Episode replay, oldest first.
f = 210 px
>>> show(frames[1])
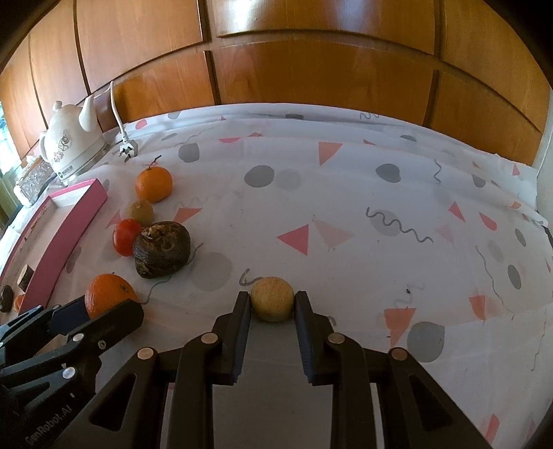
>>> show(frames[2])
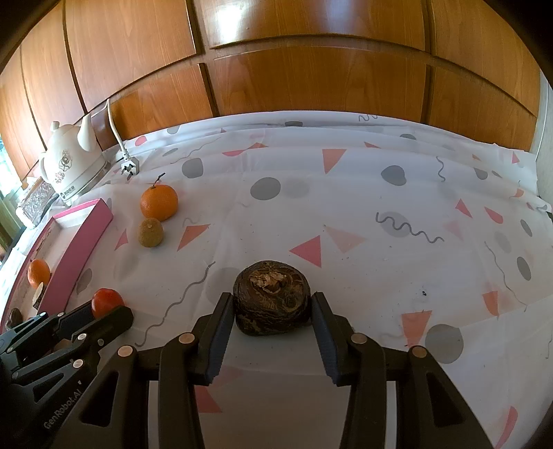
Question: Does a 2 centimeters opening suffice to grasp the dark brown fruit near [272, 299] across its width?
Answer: No

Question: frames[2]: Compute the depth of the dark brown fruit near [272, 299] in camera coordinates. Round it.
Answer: The camera is separated from the dark brown fruit near [272, 299] by 11 centimeters.

